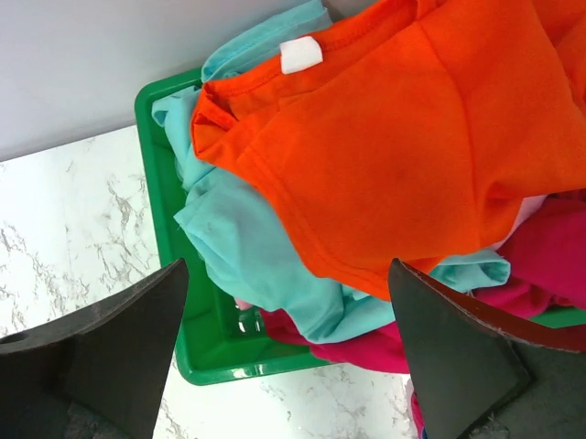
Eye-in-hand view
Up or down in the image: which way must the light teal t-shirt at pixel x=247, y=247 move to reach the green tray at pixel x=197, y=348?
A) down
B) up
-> A) down
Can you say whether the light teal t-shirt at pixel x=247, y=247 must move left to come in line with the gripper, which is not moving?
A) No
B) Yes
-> A) No
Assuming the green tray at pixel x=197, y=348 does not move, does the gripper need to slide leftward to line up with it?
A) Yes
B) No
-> A) Yes
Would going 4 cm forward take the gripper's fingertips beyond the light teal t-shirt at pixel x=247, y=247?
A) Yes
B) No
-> B) No
